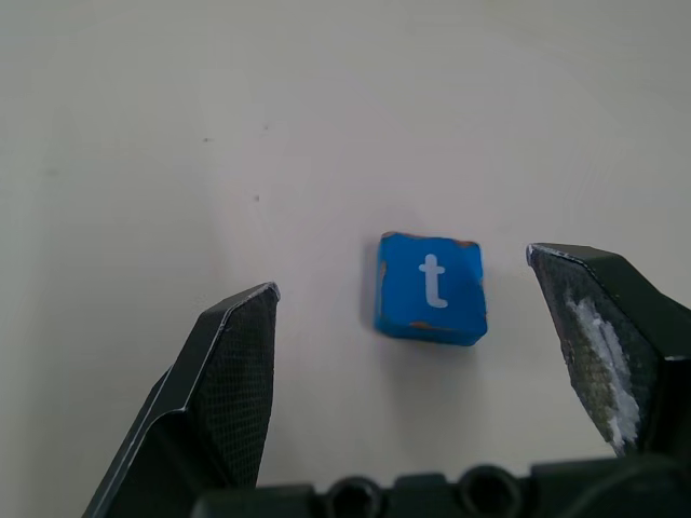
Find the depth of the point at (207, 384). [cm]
6.6cm from the camera.
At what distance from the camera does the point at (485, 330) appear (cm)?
Looks like 11.9cm.
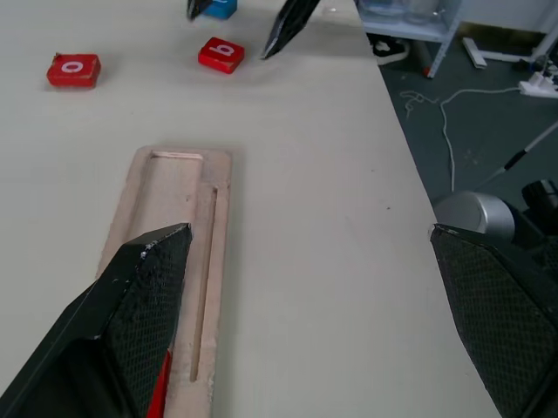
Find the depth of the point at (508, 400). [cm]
6.7cm from the camera.
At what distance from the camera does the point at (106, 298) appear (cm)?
Looks like 6.1cm.
